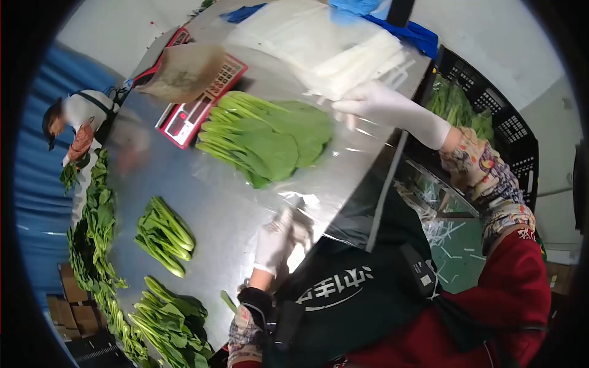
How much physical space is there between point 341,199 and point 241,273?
287 mm

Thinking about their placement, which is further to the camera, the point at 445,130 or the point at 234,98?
the point at 234,98

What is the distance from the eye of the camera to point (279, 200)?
39.6cm

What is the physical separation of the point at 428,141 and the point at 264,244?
0.293m

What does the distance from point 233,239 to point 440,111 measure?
0.767 m

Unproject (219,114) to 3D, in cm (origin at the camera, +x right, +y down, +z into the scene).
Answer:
(-21.2, -19.1, 43.8)

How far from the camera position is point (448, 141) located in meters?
0.190

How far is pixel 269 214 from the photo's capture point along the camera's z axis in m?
0.398

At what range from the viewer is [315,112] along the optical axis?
1.219ft

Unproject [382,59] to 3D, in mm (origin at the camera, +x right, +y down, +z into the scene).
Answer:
(226, -350, 392)

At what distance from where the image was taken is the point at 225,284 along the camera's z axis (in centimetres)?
40.1

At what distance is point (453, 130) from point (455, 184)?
0.305 feet

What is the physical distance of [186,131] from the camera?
43.4 cm

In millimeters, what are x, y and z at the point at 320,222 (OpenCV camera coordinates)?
(41, 74, 385)

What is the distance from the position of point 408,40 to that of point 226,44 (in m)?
0.659

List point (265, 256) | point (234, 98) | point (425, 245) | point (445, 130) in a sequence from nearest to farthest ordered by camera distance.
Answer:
point (445, 130) < point (265, 256) < point (425, 245) < point (234, 98)

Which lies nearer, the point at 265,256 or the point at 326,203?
the point at 265,256

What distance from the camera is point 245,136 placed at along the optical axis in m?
0.395

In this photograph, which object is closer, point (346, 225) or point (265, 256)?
point (265, 256)

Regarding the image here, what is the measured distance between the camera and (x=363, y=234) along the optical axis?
1.135 ft

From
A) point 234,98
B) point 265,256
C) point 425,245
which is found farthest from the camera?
point 234,98

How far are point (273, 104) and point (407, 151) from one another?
499mm

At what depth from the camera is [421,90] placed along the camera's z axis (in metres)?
0.389
